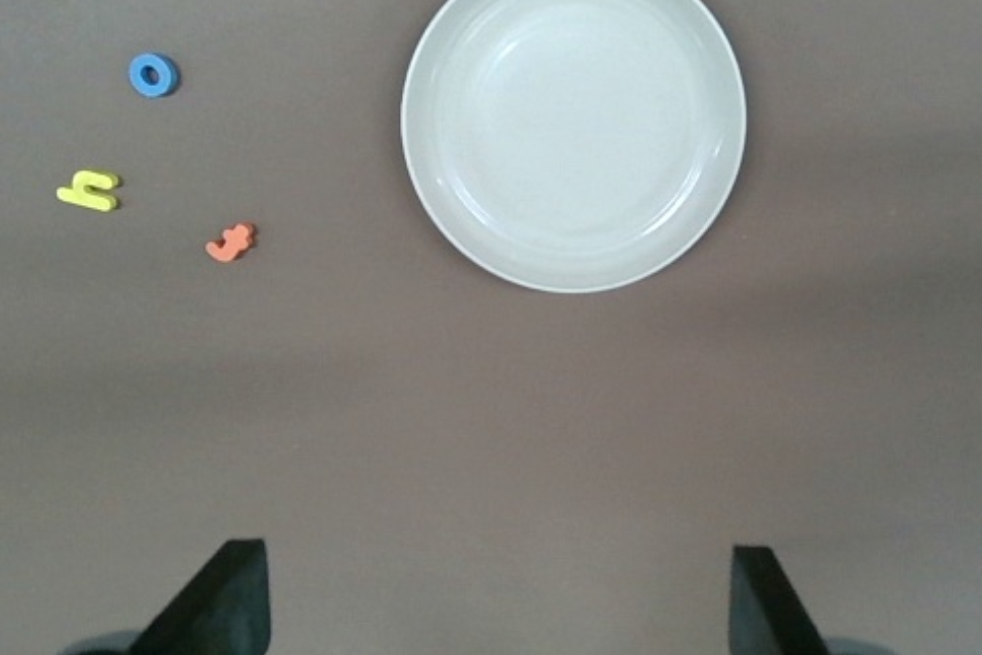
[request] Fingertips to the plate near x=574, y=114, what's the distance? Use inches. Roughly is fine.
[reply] That's about 14 in.
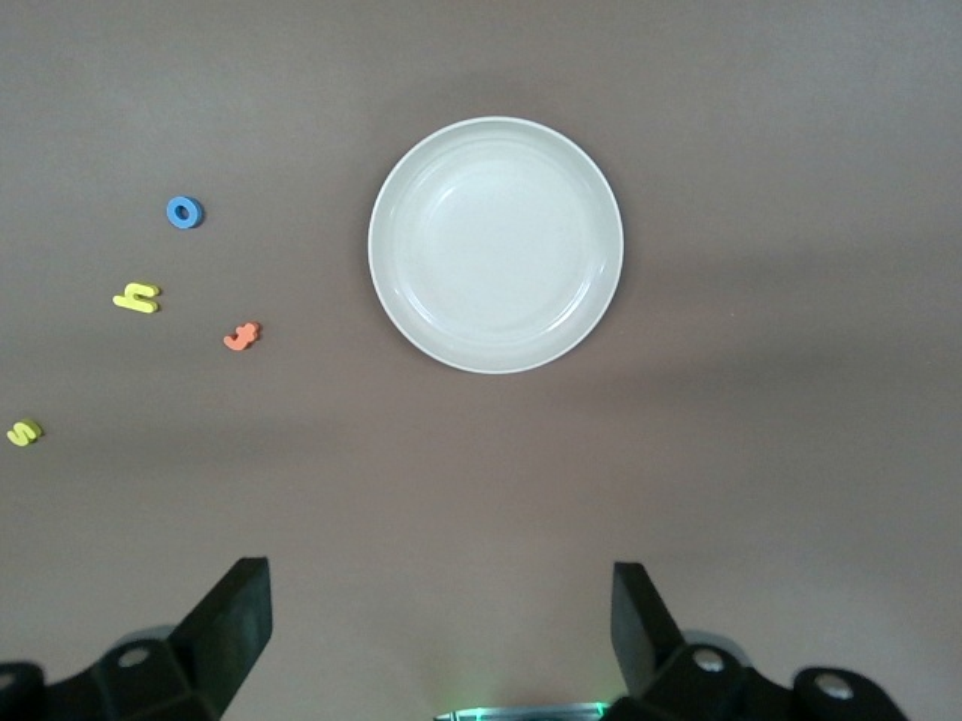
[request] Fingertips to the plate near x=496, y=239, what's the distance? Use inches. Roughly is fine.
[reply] That's about 14 in.
